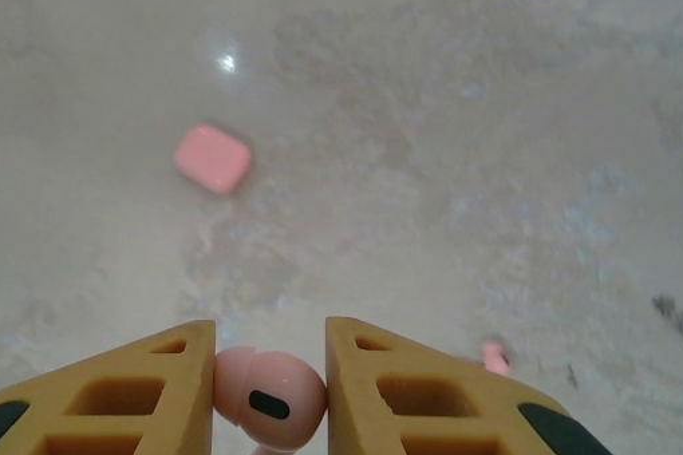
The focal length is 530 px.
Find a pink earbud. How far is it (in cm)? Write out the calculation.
Location: (267, 392)
Edges: (244, 347), (298, 449)
Size in the image = sqrt((298 - 244)**2 + (449 - 347)**2) = 115 px
Physical size ~ 1.9 cm
Distance = focal length * physical size / size in the image = 530 * 1.9 / 115 = 8.8 cm
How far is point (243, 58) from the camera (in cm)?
47.2
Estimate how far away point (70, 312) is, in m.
0.398
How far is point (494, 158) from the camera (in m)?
0.380
